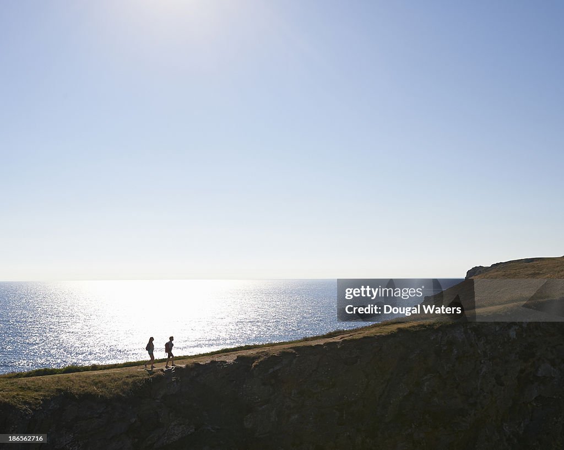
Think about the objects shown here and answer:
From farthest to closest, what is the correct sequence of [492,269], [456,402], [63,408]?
[492,269] > [456,402] > [63,408]

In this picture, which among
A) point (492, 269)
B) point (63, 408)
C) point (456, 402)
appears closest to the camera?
point (63, 408)

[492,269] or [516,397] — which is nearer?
[516,397]

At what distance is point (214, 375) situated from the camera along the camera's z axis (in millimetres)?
30906

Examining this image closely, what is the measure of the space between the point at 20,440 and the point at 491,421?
111 ft

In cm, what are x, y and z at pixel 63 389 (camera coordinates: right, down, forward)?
(-1523, 1149, 2605)

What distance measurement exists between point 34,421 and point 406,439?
26.4 metres

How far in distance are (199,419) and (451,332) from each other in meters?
23.4

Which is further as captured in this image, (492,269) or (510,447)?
(492,269)

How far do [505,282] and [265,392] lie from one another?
3677 cm

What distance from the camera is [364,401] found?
102 feet

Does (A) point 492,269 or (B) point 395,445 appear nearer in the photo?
(B) point 395,445

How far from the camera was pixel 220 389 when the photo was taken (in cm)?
3025

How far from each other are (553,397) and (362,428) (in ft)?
52.8

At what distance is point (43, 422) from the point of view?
943 inches

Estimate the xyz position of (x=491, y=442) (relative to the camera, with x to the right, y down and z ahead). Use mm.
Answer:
(16417, 17087, 29328)

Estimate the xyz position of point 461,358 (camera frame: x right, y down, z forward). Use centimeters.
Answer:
(1589, 1178, 3300)

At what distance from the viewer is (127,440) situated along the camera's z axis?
83.1 feet

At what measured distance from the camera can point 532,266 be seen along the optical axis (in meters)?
56.1

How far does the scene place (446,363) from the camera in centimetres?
3281

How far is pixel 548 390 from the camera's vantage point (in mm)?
31047

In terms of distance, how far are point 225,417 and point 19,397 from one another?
46.1 ft

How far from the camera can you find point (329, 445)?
93.8 ft
